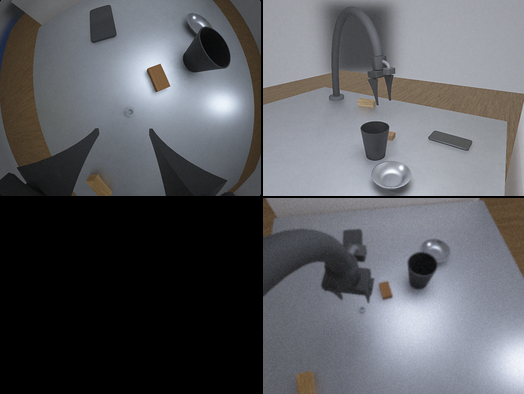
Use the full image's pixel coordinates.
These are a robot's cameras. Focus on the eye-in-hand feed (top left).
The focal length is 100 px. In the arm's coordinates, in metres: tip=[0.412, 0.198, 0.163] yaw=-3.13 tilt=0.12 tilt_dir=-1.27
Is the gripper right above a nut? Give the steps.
Nut: at (128, 114)
Where the gripper would land: (128, 117)
Gap right in the image ≈ 0.002 m
Gap up in the image ≈ 0.010 m
Image right, in the arm's axes = (cos(yaw), sin(yaw)) = (cos(-3.13), sin(-3.13)) = (-1.000, -0.012)
Image up, in the arm's axes = (-sin(yaw), cos(yaw)) = (0.012, -1.000)
Move = gap right * image right + gap up * image up = 0.002 * (-1.000, -0.012) + 0.010 * (0.012, -1.000) = (-0.002, -0.010) m
Target = tip + move = (0.412, 0.198) + (-0.002, -0.010) = (0.410, 0.188) m
Distance to move = sqrt((-0.002)^2 + (-0.010)^2) = 0.010 m
Lined up (within 0.02 m)? 0.010 < 0.02, so yes
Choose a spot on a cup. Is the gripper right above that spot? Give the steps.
Cup: at (212, 49)
Where the gripper would land: (128, 117)
Gap right in the image ≈ 0.210 m
Gap up in the image ≈ 0.163 m
Image right, in the arm's axes = (cos(yaw), sin(yaw)) = (cos(-3.13), sin(-3.13)) = (-1.000, -0.012)
Image up, in the arm's axes = (-sin(yaw), cos(yaw)) = (0.012, -1.000)
Move = gap right * image right + gap up * image up = 0.210 * (-1.000, -0.012) + 0.163 * (0.012, -1.000) = (-0.208, -0.166) m
Target = tip + move = (0.412, 0.198) + (-0.208, -0.166) = (0.204, 0.032) m
Distance to move = sqrt((-0.208)^2 + (-0.166)^2) = 0.266 m
Lined up (within 0.02 m)? 0.266 >= 0.02, so no
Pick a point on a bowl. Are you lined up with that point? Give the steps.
Bowl: at (197, 22)
Where the gripper would land: (128, 117)
Gap right in the image ≈ 0.233 m
Gap up in the image ≈ 0.299 m
Image right, in the arm's axes = (cos(yaw), sin(yaw)) = (cos(-3.13), sin(-3.13)) = (-1.000, -0.012)
Image up, in the arm's axes = (-sin(yaw), cos(yaw)) = (0.012, -1.000)
Move = gap right * image right + gap up * image up = 0.233 * (-1.000, -0.012) + 0.299 * (0.012, -1.000) = (-0.229, -0.302) m
Target = tip + move = (0.412, 0.198) + (-0.229, -0.302) = (0.183, -0.104) m
Distance to move = sqrt((-0.229)^2 + (-0.302)^2) = 0.379 m
Lined up (within 0.02 m)? 0.379 >= 0.02, so no
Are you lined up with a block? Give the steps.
Block: at (158, 77)
Where the gripper would land: (128, 117)
Gap right in the image ≈ 0.068 m
Gap up in the image ≈ 0.089 m
Image right, in the arm's axes = (cos(yaw), sin(yaw)) = (cos(-3.13), sin(-3.13)) = (-1.000, -0.012)
Image up, in the arm's axes = (-sin(yaw), cos(yaw)) = (0.012, -1.000)
Move = gap right * image right + gap up * image up = 0.068 * (-1.000, -0.012) + 0.089 * (0.012, -1.000) = (-0.067, -0.090) m
Target = tip + move = (0.412, 0.198) + (-0.067, -0.090) = (0.345, 0.108) m
Distance to move = sqrt((-0.067)^2 + (-0.090)^2) = 0.112 m
Lined up (within 0.02 m)? 0.112 >= 0.02, so no
